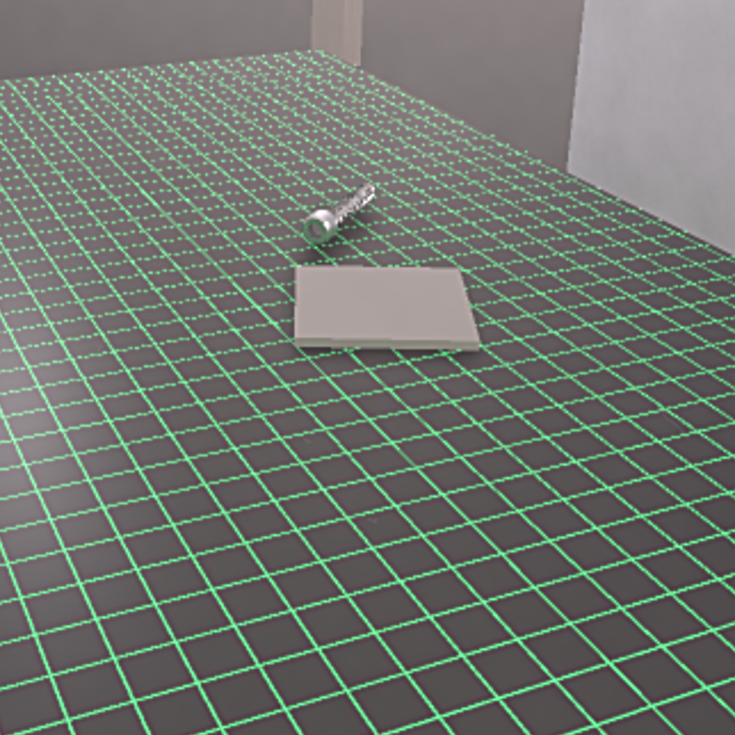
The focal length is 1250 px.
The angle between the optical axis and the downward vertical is 62°.
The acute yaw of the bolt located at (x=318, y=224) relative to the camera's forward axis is 22°.
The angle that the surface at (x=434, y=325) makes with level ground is 0°.
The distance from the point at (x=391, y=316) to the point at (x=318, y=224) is 120 millimeters.
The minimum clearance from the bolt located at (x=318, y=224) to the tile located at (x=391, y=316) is 40 millimeters.
